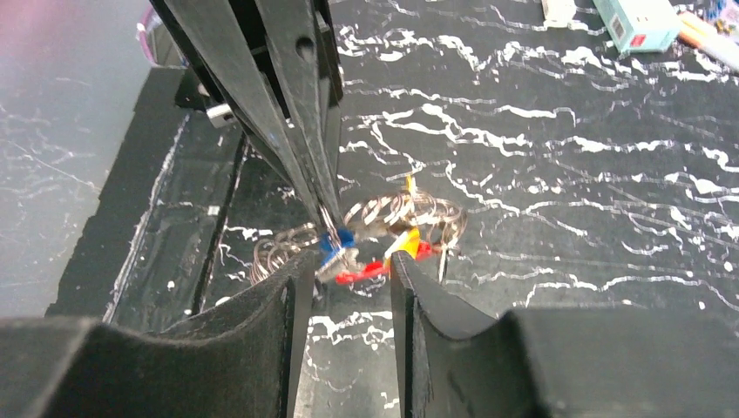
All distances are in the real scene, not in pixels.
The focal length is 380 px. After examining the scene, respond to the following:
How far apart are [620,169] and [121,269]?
1.543ft

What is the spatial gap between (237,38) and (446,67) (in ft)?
1.06

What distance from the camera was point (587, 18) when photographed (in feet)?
1.50

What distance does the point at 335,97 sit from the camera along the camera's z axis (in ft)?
0.69

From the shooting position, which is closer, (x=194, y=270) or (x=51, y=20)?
(x=194, y=270)

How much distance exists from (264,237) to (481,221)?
0.20 m

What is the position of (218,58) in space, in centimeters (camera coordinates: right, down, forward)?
(-6.0, -6.1, 14.9)

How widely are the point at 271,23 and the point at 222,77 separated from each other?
0.095ft

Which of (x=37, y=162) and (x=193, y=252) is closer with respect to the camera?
(x=193, y=252)

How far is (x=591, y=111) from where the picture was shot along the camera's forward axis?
39.6cm

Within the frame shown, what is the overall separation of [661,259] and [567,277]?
0.09 metres

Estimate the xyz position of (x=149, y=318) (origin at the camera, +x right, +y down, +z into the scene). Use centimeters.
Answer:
(-18.2, 8.7, 30.9)

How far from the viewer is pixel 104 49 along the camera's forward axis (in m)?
0.44

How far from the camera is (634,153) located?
0.37 meters

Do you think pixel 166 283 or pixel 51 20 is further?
pixel 51 20

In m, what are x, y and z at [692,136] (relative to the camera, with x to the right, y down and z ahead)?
(0.330, -0.078, 0.382)

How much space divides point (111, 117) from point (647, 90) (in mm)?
580

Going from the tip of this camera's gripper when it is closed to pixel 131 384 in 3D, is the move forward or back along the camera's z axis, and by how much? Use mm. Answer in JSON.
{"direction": "back", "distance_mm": 110}

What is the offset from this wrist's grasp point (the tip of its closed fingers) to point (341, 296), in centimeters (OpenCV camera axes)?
(-1.6, 5.2, 16.5)

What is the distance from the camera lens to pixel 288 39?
0.498ft

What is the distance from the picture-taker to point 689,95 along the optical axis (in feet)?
1.33

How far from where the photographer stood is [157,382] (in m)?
0.04

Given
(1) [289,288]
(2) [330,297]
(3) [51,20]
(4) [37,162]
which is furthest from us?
(3) [51,20]

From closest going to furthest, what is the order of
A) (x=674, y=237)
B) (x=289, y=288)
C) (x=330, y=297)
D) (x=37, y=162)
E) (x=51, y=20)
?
1. (x=289, y=288)
2. (x=330, y=297)
3. (x=674, y=237)
4. (x=37, y=162)
5. (x=51, y=20)

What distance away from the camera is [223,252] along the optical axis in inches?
13.02

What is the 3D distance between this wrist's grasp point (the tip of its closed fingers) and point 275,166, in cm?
8.3

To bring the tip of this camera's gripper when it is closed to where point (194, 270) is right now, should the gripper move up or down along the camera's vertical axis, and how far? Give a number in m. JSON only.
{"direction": "down", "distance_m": 0.032}
